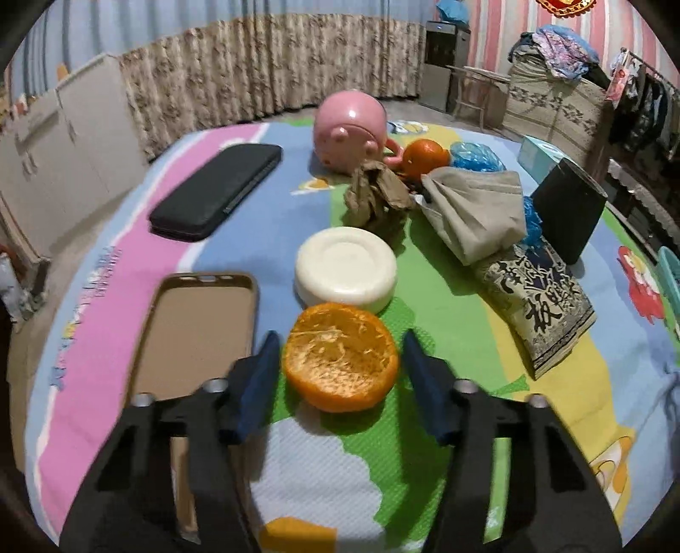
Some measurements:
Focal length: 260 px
the surface at (x=519, y=217) depth from viewpoint - 15.3 centimetres
the surface at (x=399, y=129) depth from viewpoint - 33.0 centimetres
the surface at (x=210, y=341) depth from viewpoint - 12.6 centimetres
the surface at (x=511, y=206) depth from viewpoint - 15.8 centimetres
the surface at (x=331, y=421) depth from viewpoint - 10.4 centimetres
the surface at (x=286, y=62) depth from viewpoint - 163.8 centimetres
the surface at (x=165, y=361) camera range - 11.5 centimetres
real distance the surface at (x=331, y=421) to the surface at (x=210, y=341) - 7.5 centimetres
